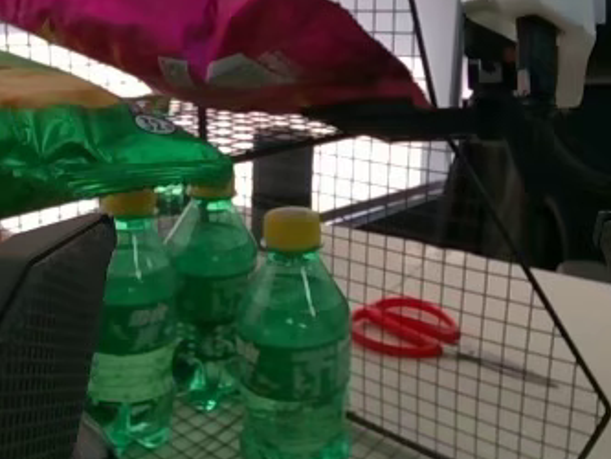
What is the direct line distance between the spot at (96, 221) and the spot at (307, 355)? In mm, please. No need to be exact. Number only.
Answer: 275
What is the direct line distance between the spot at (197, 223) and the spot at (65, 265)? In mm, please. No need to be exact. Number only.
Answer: 364
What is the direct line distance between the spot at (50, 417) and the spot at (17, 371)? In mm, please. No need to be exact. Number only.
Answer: 11
